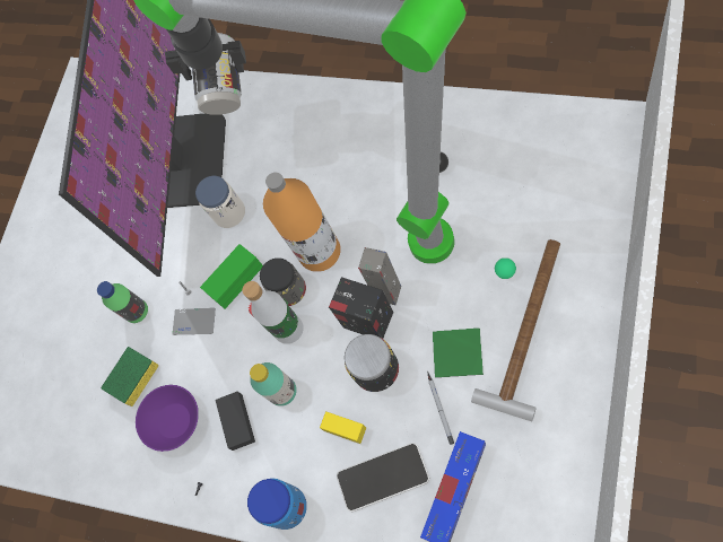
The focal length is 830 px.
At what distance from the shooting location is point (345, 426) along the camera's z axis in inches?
58.25

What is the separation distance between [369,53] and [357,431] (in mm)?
1470

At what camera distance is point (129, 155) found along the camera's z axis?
1.511 metres

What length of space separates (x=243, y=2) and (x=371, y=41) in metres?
0.197

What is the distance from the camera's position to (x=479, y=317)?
5.057 feet

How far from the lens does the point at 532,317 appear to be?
1497 millimetres

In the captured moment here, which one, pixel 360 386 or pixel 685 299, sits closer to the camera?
pixel 360 386

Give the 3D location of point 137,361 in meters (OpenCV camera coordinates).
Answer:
(-0.432, 0.175, 1.602)

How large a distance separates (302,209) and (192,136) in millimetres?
501

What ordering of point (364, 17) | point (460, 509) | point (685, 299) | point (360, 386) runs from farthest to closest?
1. point (685, 299)
2. point (360, 386)
3. point (460, 509)
4. point (364, 17)

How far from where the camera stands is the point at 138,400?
1614mm

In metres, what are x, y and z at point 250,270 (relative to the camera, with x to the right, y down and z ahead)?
(-0.219, -0.001, 1.632)

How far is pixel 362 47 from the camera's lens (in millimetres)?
2597

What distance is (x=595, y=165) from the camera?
160.5 centimetres

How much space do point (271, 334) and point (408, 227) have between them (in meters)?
0.352

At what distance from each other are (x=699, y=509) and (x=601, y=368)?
719 millimetres

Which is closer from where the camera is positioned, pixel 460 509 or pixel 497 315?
pixel 460 509

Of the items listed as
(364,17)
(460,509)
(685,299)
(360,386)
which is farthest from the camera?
(685,299)

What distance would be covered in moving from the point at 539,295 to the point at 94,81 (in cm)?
86.1

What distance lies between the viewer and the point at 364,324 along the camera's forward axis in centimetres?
148.6

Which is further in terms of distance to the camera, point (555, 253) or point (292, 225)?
point (555, 253)

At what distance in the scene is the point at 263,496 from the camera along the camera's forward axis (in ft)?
4.540

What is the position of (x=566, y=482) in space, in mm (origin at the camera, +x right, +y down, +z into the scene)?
(348, 359, 1409)
